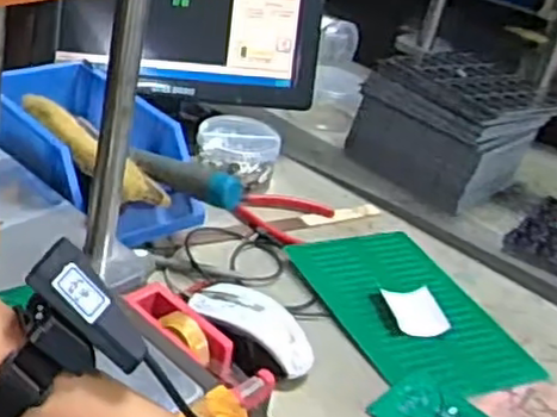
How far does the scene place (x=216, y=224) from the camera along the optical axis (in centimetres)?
90.5

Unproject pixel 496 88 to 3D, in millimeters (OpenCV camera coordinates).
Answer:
(255, -152, 1047)

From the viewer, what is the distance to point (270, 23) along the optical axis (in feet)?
3.224

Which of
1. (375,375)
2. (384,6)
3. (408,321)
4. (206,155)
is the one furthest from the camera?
(384,6)

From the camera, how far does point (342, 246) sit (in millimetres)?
844

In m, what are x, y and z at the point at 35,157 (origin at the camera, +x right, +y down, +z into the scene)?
(-0.238, -0.048, 0.744)

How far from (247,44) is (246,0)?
5.6cm

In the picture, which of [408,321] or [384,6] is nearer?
[408,321]

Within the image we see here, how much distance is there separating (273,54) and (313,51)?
0.048 metres

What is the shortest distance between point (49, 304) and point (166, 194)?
39.8 cm

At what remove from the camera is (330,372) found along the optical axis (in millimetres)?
723

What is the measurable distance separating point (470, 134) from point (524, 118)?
9.0 centimetres

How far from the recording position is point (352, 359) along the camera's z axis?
0.750 m

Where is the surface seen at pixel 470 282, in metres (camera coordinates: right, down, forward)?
(0.183, 0.070, 0.892)

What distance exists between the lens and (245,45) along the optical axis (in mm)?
985

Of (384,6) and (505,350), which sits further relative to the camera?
(384,6)

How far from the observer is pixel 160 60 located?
99.2 cm

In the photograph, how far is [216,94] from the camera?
1010 millimetres

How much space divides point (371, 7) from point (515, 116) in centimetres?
38.9

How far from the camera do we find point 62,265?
381mm

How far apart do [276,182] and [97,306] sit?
65.4 cm

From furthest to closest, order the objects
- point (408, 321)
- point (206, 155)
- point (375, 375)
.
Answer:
point (206, 155) > point (408, 321) > point (375, 375)
